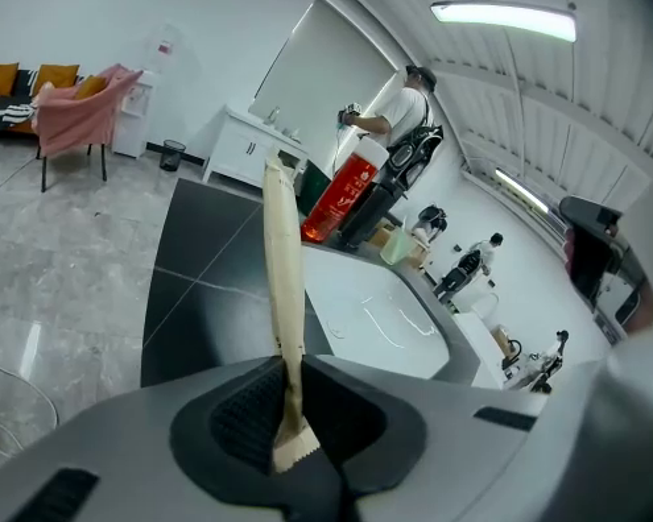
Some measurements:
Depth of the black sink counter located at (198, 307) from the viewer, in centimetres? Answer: 14.9 cm
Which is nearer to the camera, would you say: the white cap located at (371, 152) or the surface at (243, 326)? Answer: The surface at (243, 326)
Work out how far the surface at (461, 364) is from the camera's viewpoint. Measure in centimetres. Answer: 43.3 cm
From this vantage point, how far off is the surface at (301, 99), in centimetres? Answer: 202.7 cm
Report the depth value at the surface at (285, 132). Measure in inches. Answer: 85.8 in
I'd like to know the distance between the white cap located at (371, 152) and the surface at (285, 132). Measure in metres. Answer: 2.405 m
